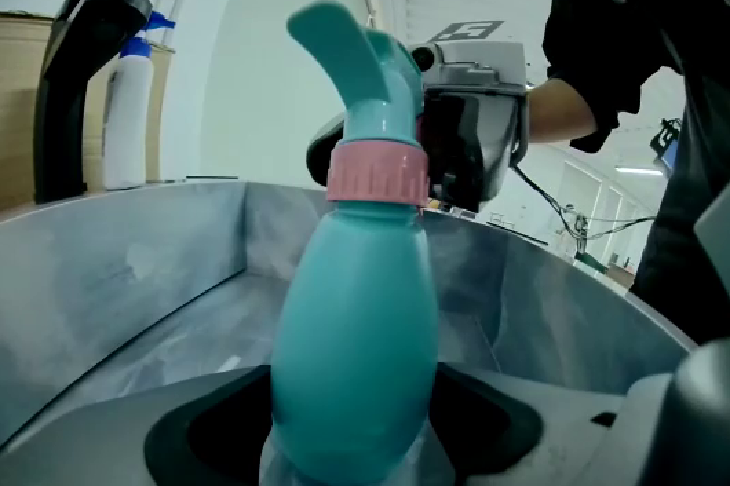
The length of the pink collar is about 32 mm.
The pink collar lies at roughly 58 mm from the camera.
